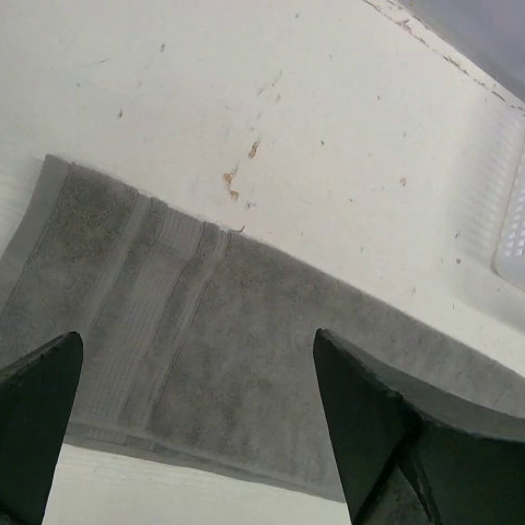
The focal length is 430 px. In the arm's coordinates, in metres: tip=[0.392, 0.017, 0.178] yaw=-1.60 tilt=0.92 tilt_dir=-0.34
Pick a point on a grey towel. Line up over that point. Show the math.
Grey towel: pixel (195, 316)
Spot straight below the gripper: (119, 303)
Error right in the picture ≈ 0.056 m
Error up in the picture ≈ -0.011 m
Picture right, in the arm's axes = (cos(yaw), sin(yaw)) = (cos(-1.60), sin(-1.60)) = (-0.029, -1.000)
Picture up, in the arm's axes = (-sin(yaw), cos(yaw)) = (1.000, -0.029)
Move = error right · picture right + error up · picture up = 0.056 · (-0.029, -1.000) + (-0.011) · (1.000, -0.029) = (-0.013, -0.056) m
New position = tip + move = (0.392, 0.017) + (-0.013, -0.056) = (0.379, -0.039) m
Length of the move = √((-0.013)² + (-0.056)²) = 0.057 m
Lined up already (within 0.02 m)? 0.057 ≥ 0.02, so no
